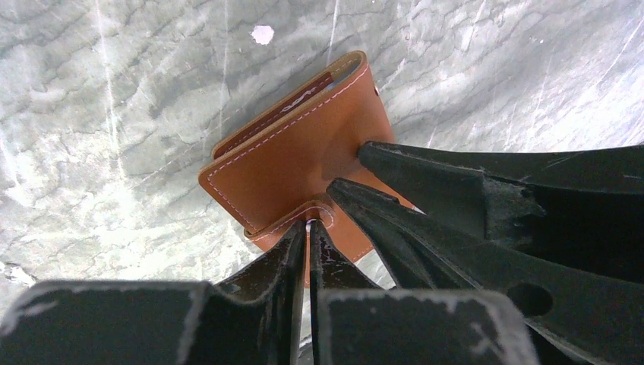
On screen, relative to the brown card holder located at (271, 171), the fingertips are lower.
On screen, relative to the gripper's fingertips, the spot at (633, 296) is lower.
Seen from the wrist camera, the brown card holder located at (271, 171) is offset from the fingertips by 1.3 cm to the left.
